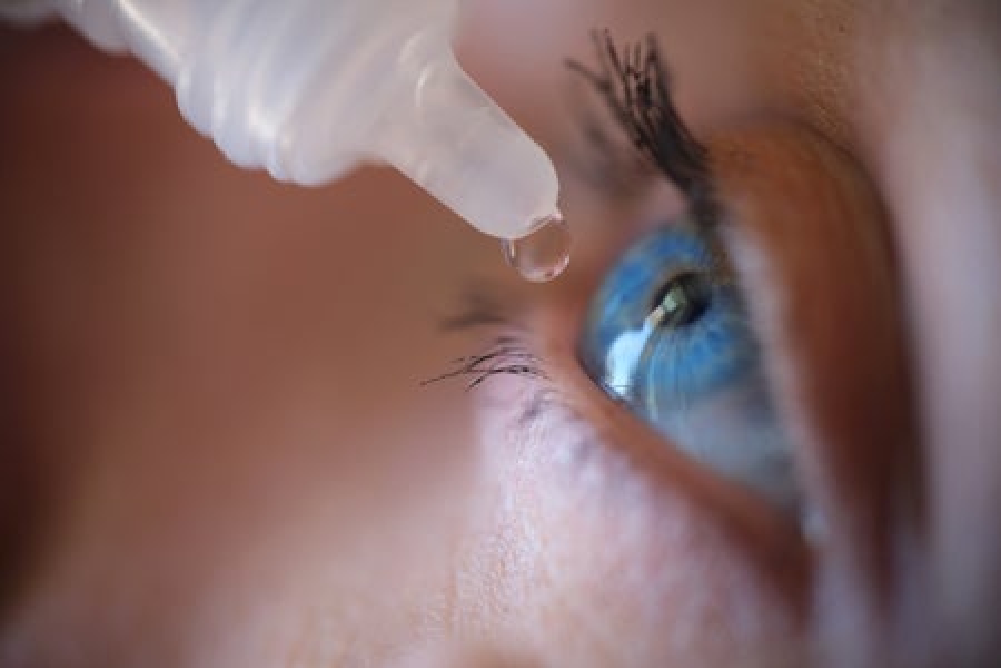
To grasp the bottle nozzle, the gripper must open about 6mm.
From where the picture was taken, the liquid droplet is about 95mm away.
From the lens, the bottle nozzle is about 91mm away.
